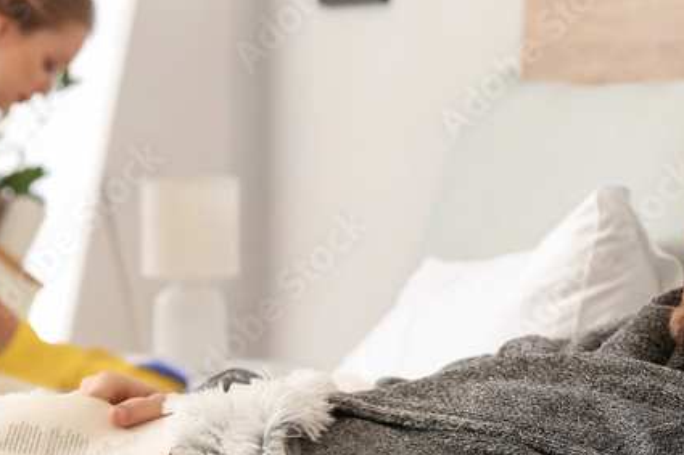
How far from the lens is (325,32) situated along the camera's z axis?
3125 mm

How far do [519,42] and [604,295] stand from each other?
0.91 metres

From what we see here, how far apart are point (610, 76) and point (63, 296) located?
6.43ft

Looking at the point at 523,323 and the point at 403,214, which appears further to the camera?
the point at 403,214

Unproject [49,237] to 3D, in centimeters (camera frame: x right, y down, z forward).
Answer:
(-75, 3, 356)

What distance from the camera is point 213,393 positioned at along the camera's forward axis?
4.08 feet

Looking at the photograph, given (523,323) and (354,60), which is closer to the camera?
(523,323)

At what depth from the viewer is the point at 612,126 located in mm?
1722

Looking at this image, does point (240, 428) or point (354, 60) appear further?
point (354, 60)

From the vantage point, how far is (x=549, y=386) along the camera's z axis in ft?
3.84

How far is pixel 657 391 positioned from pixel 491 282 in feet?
1.85

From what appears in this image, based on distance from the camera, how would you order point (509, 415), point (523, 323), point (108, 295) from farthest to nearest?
1. point (108, 295)
2. point (523, 323)
3. point (509, 415)

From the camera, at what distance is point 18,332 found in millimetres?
2025

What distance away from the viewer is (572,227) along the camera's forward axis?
1534 millimetres

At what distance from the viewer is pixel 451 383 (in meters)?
1.23

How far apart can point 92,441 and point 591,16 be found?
1.09 meters

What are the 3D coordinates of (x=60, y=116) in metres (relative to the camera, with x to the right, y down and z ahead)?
(-0.71, -0.28, 3.57)

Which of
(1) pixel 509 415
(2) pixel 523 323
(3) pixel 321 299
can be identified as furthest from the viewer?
(3) pixel 321 299

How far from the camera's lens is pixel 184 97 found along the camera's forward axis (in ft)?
12.5

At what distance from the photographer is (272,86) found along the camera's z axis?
3.48m

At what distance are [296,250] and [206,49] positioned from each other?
2.62 feet

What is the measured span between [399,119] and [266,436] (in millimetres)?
1626

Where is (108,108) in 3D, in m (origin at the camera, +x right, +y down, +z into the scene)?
(-0.58, -0.30, 3.51)
